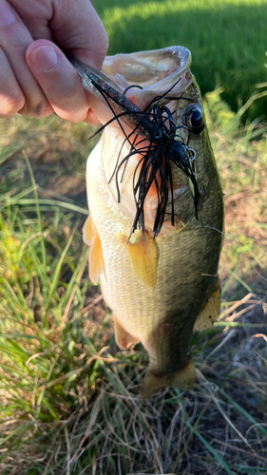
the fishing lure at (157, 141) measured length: 0.110 meters
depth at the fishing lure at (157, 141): 0.230 meters
